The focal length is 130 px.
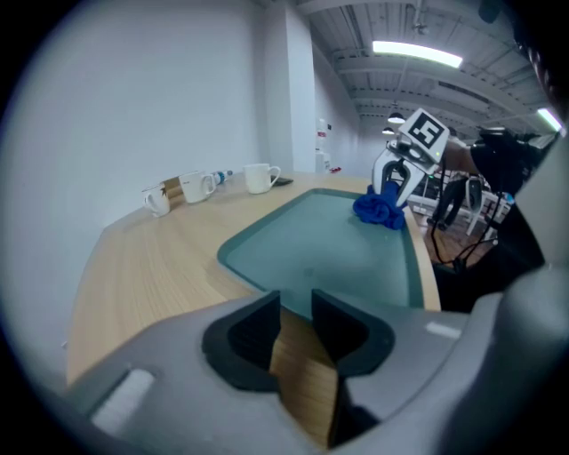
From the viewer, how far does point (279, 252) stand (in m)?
0.180

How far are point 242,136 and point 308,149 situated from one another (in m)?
0.655

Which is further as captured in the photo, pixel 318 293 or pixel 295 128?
pixel 295 128

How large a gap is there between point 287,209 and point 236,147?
33.99 inches

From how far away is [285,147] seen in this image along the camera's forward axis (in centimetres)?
104.7

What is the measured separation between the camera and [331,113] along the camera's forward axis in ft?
6.769

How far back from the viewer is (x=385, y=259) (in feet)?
0.503

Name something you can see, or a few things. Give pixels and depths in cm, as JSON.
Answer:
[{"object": "tray", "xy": [346, 258], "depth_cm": 16.3}, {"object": "cloth", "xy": [380, 209], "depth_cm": 19.9}]

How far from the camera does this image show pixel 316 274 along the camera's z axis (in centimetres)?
14.5

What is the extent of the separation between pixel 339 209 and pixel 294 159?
3.193ft

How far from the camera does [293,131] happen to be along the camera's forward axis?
97.9cm

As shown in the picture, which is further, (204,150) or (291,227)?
(204,150)

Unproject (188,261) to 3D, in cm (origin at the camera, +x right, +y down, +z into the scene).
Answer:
(-14.5, 5.1, 16.7)

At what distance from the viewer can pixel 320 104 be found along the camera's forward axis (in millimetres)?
1701

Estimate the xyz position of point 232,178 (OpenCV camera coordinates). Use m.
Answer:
(-0.329, -0.291, 0.740)

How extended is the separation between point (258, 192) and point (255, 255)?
28.5cm

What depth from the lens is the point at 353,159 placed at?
12.217 ft

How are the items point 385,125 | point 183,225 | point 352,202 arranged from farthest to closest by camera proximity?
point 385,125 → point 352,202 → point 183,225
